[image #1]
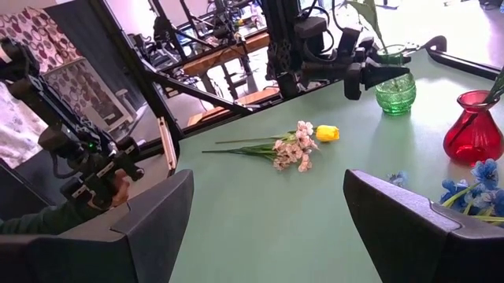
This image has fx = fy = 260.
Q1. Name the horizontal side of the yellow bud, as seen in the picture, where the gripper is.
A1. left

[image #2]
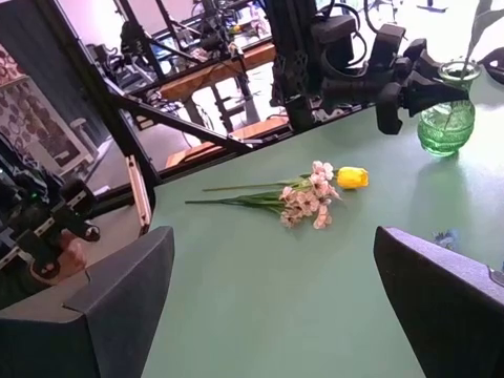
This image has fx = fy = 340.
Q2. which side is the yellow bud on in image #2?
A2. right

